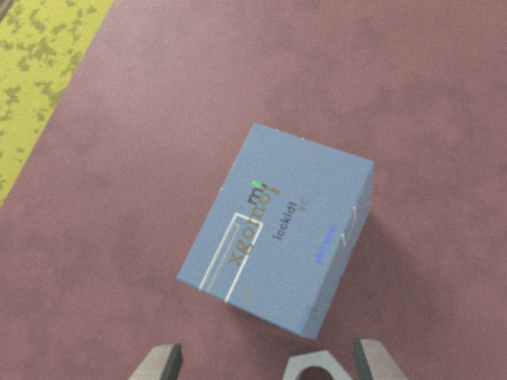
alignment offset from the tool axis to the point at [411, 38] - 108 millimeters to the right, 92 millimeters up
lateral move to align with the box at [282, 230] - 5 millimeters to the right
EE-frame delta to the point at [457, 359] - 111 millimeters to the right, 92 millimeters down, 102 millimeters forward
the point at [43, 342] from gripper fingertips - 253 millimeters
TCP approach offset of the box - 101 millimeters
viewer distance to the point at [411, 38] - 298 millimeters
